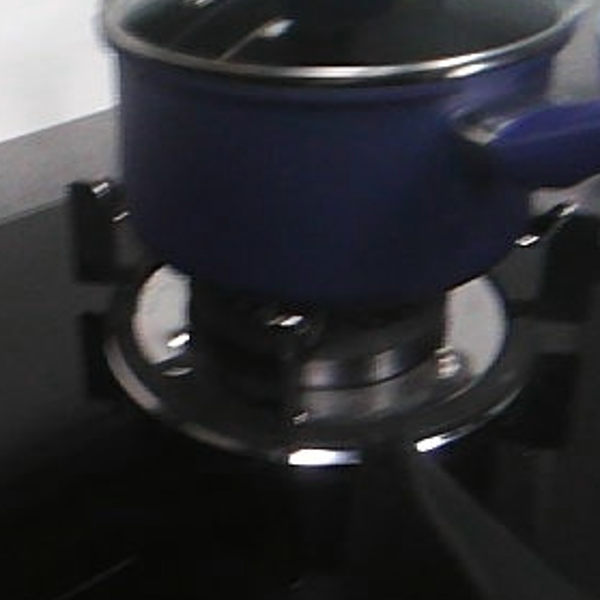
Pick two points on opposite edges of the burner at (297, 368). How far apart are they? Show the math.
True size ≈ 15.9 cm
Opposite edges: (107, 362), (522, 376)
Apparent size = √((522 − 107)² + (376 − 362)²) = 415 px
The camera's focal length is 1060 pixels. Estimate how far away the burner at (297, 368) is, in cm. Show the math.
Distance from the camera = focal length × true size / apparent size = 1060 × 15.9 / 415 = 40.6 cm
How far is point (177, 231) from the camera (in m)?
0.356
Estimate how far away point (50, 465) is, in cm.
38.9
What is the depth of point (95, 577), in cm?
34.4
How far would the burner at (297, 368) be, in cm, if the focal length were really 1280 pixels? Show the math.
Distance from the camera = focal length × true size / apparent size = 1280 × 15.9 / 415 = 49.0 cm
